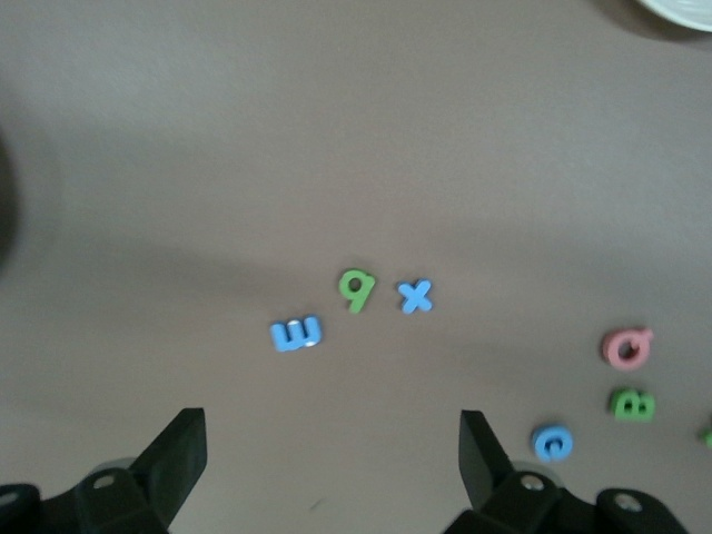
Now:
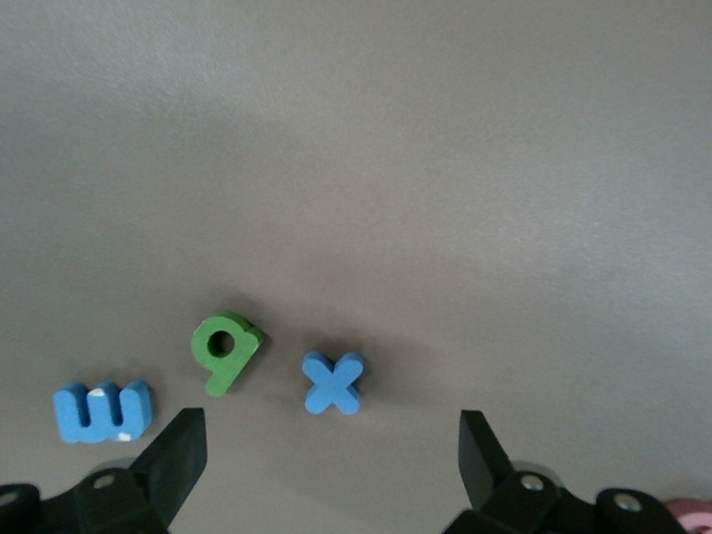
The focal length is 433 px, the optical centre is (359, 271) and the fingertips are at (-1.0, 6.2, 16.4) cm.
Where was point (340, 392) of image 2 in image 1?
[420, 299]
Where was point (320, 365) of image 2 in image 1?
[407, 287]
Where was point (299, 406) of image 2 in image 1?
[399, 312]
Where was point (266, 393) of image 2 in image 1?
[380, 307]
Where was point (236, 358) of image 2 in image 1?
[363, 291]
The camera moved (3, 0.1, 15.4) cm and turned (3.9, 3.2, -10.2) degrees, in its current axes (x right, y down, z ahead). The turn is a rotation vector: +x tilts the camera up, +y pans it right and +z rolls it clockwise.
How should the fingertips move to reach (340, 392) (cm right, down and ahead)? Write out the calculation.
In image 1: (420, 299)
Lens distortion: small
With the camera's turn undone = (420, 299) rotated by (-3.9, -3.2, 10.2) degrees = (387, 337)
Parallax in y = 337 - 392 = -55 px
Pixels from centre = 337 - 271 = 66 px
Depth = (focal length * move down - pixels from centre * move ahead) / parallax = (433 * 0.1 - 66 * 15.4) / (-55) = (43.3 - 1016.4) / (-55) = -973.1 / (-55) = 17.7 cm
Right of the camera = (x - centre x) * depth / focal length = (340 - 359) * 17.7 / 433 = -0.8 cm
Down from the camera = (y - centre y) * depth / focal length = (392 - 271) * 17.7 / 433 = 4.9 cm
Offset = (right, down, depth) - fingertips = (-0.8, 4.9, 17.7) - (-1.0, 6.2, 16.4) = (0.2, -1.3, 1.3) cm
Would the fingertips close on that exact spot? maybe
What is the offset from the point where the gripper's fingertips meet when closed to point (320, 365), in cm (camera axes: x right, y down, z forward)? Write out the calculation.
In image 1: (407, 287)
Lens distortion: small
With the camera's turn undone = (407, 287) rotated by (-3.9, -3.2, 10.2) degrees = (377, 322)
Parallax in x = 377 - 320 = 57 px
Pixels from centre = 377 - 359 = 18 px
Depth = (focal length * move right - pixels from centre * move ahead) / parallax = (433 * 3 - 18 * 15.4) / 57 = (1299 - 277.2) / 57 = 1021.8 / 57 = 17.9 cm
Right of the camera = (x - centre x) * depth / focal length = (320 - 359) * 17.9 / 433 = -1.6 cm
Down from the camera = (y - centre y) * depth / focal length = (365 - 271) * 17.9 / 433 = 3.9 cm
Offset = (right, down, depth) - fingertips = (-1.6, 3.9, 17.9) - (-1.0, 6.2, 16.4) = (-0.6, -2.3, 1.5) cm
Would the fingertips close on that exact spot? no
